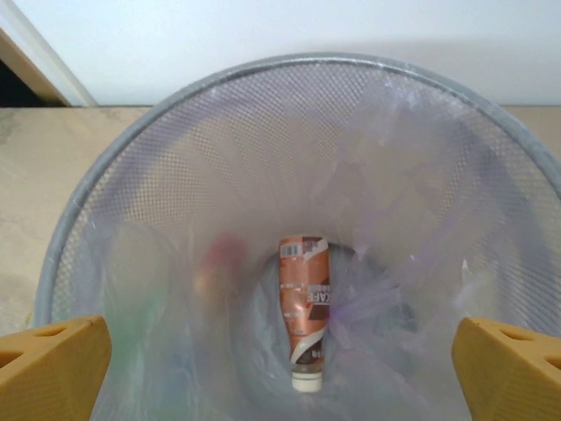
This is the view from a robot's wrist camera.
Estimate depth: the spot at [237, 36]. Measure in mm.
503 mm
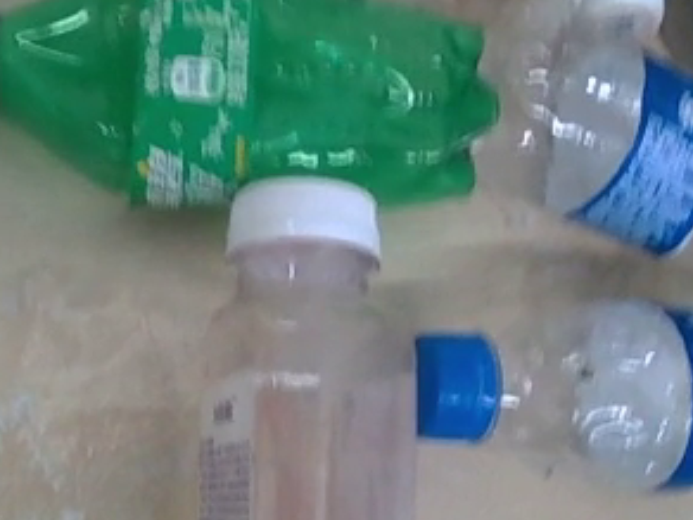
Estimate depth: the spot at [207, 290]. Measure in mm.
269 mm
